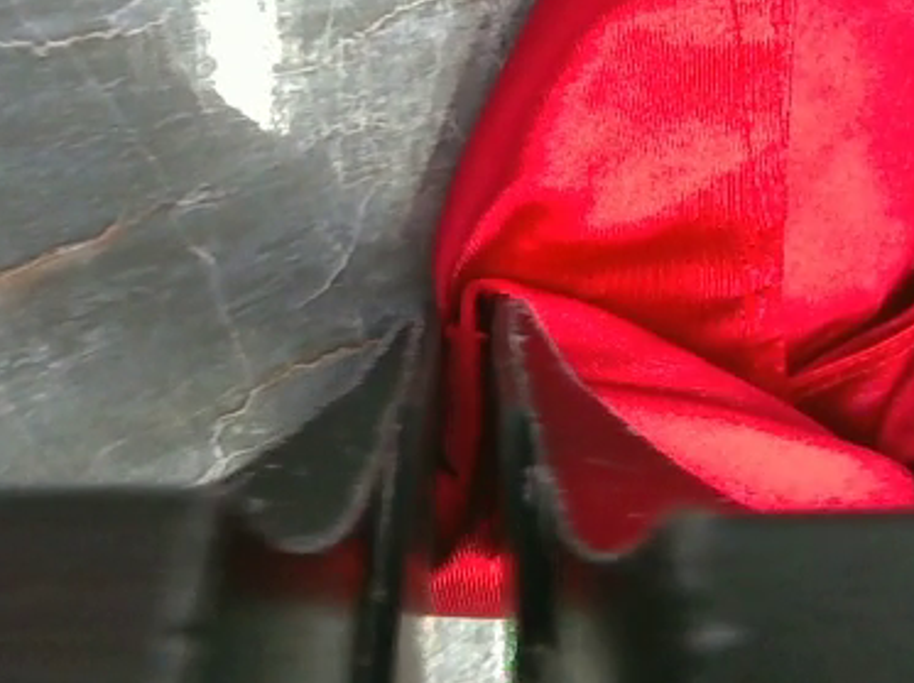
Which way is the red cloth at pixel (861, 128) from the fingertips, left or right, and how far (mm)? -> right by 79 mm
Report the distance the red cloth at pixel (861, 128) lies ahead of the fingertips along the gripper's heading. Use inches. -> 2.1 in
